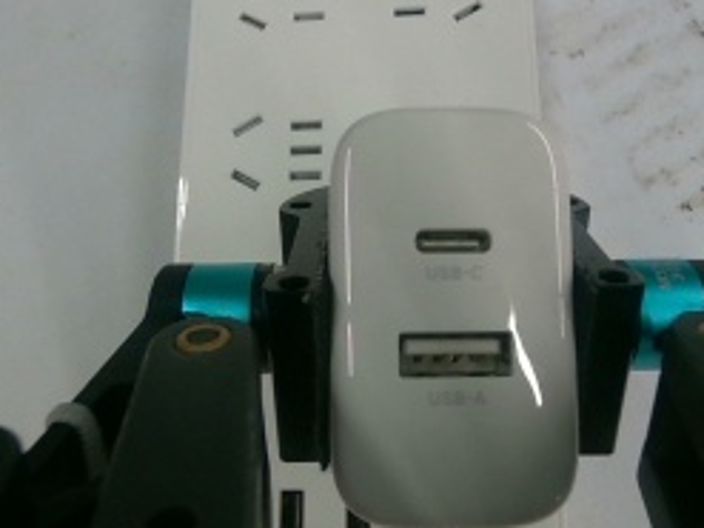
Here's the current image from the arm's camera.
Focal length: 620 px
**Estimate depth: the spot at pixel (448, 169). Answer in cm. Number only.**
9.3

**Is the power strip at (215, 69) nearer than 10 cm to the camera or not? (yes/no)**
No

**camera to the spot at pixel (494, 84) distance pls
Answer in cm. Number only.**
14.7

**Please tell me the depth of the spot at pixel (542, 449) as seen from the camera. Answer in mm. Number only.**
83

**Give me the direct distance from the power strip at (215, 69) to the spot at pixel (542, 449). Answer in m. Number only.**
0.119

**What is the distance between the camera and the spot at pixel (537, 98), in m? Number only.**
0.145

